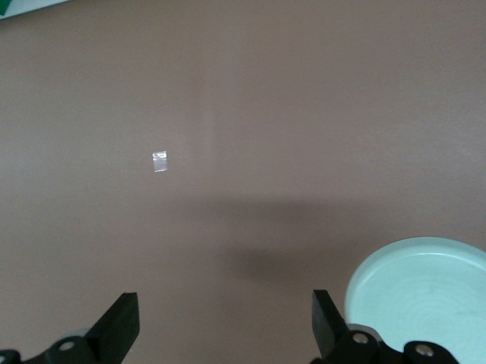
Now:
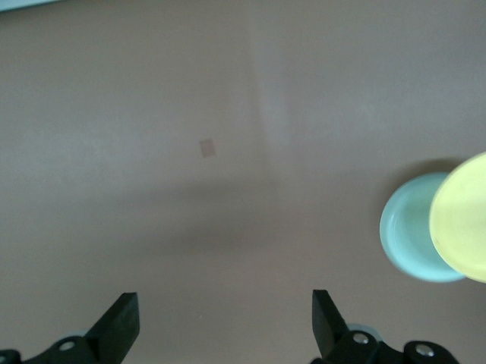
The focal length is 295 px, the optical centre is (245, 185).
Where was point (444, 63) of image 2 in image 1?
[462, 81]
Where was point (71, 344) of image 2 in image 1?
on the gripper
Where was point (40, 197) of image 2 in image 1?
[19, 188]
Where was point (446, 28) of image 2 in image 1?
[470, 31]
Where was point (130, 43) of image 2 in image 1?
[106, 45]
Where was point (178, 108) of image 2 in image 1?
[136, 115]
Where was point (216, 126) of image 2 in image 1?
[169, 138]
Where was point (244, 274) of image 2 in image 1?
[177, 315]
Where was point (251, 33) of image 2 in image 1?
[217, 36]
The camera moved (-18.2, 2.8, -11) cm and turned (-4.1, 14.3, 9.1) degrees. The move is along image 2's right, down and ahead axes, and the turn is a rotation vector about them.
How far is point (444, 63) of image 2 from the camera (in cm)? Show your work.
In image 1: (462, 81)
Lens distortion: small
With the camera's turn undone = (462, 81) rotated by (4.1, -14.3, -9.1) degrees = (351, 47)
Disparity in x = 351 - 444 = -93 px
Pixels from centre = 351 - 245 = 106 px
Depth = (focal length · move right - pixels from centre · move ahead) / disparity = (295 · (-18.2) - 106 · (-11)) / (-93) = (-5369 - (-1166)) / (-93) = -4203 / (-93) = 45.2 cm
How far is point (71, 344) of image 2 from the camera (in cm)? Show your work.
In image 1: it moves with the camera, so can't triangulate
Estimated depth ≈ 10.3 cm
